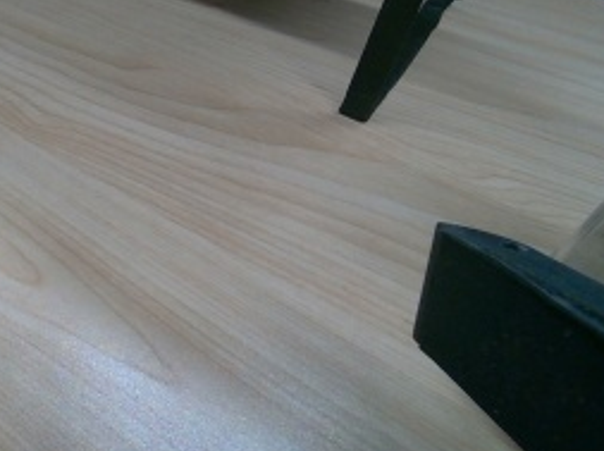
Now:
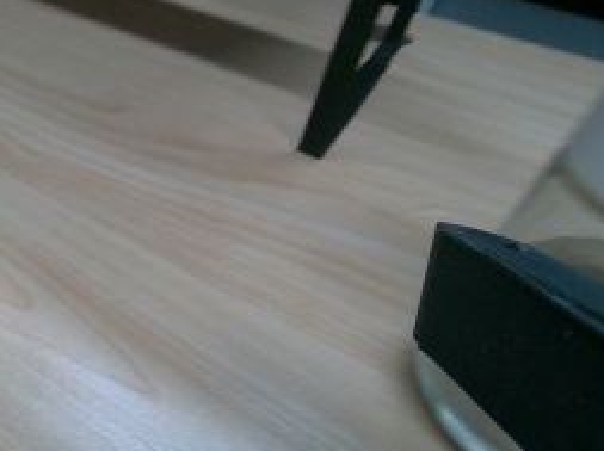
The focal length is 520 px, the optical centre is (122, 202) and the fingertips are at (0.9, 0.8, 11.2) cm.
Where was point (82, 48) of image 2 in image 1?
[101, 3]
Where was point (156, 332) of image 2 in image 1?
[179, 318]
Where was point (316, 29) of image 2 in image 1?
out of view
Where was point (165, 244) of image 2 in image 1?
[191, 217]
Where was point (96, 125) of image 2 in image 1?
[116, 84]
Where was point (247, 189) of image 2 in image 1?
[284, 155]
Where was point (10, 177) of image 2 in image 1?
[21, 139]
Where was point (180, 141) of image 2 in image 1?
[208, 103]
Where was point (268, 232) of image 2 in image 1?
[306, 206]
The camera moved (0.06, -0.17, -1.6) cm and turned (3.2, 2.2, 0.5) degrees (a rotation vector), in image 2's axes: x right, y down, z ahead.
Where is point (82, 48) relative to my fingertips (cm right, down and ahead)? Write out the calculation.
Match in image 1: (101, 3)
Lens distortion: small, but there's too little parallax to triangulate reliably
Estimated depth ≈ 24.8 cm
Right of the camera = (x - centre x) × depth / focal length = (82 - 122) × 24.8 / 520 = -1.9 cm
Down from the camera = (y - centre y) × depth / focal length = (48 - 202) × 24.8 / 520 = -7.3 cm
From the fingertips = (right, down, depth) - fingertips = (-1.9, -7.3, 24.8) - (0.9, 0.8, 11.2) = (-2.8, -8.1, 13.6) cm
Between the fingers? no
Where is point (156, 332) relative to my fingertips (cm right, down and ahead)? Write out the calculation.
Match in image 1: (179, 318)
Lens distortion: small, but there's too little parallax to triangulate reliably
Estimated depth ≈ 12.6 cm
Right of the camera = (x - centre x) × depth / focal length = (156 - 122) × 12.6 / 520 = 0.8 cm
Down from the camera = (y - centre y) × depth / focal length = (332 - 202) × 12.6 / 520 = 3.1 cm
From the fingertips = (right, down, depth) - fingertips = (0.8, 3.1, 12.6) - (0.9, 0.8, 11.2) = (-0.1, 2.3, 1.4) cm
Between the fingers? no
